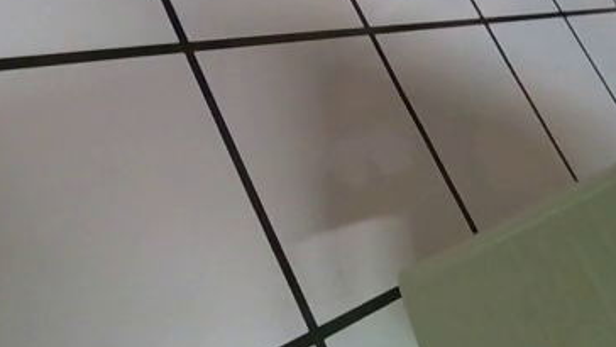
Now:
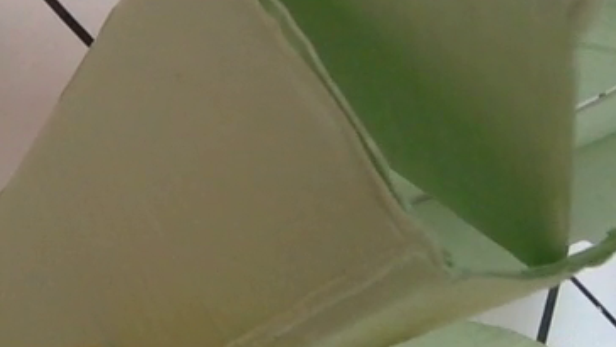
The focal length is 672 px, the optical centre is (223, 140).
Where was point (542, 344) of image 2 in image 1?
out of view
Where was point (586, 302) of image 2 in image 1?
out of view
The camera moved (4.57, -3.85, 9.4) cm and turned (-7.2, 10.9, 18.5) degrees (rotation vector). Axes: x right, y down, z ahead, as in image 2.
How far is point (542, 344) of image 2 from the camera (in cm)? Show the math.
In image 1: out of view, so can't triangulate
Depth by eye ≈ 22.1 cm
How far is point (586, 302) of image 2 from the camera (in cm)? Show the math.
In image 1: out of view, so can't triangulate
Depth by eye ≈ 25.0 cm
